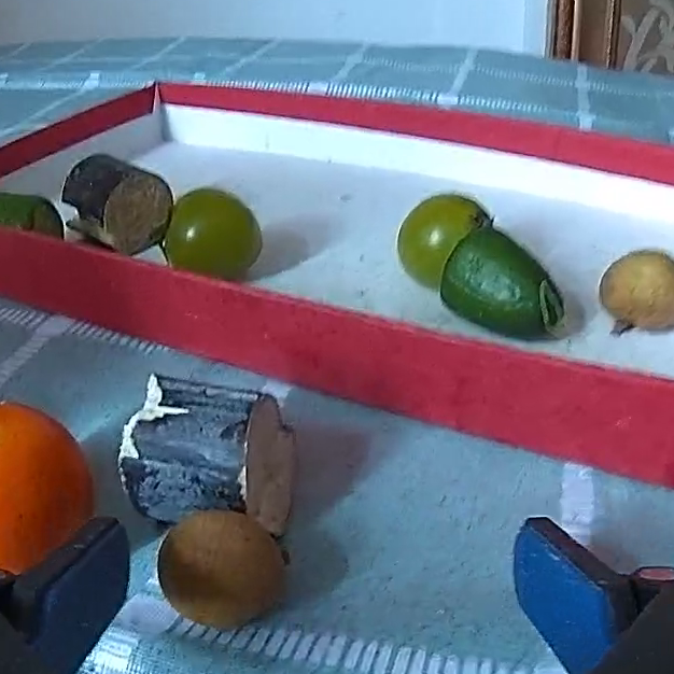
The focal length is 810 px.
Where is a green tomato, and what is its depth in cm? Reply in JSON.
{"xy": [212, 237], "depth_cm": 27.3}
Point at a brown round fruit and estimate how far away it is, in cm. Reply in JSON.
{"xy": [219, 562], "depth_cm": 15.6}
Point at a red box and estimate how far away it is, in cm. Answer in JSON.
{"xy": [332, 319], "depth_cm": 21.2}
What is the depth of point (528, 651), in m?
0.154
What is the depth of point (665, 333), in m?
0.256
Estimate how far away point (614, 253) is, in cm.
30.5
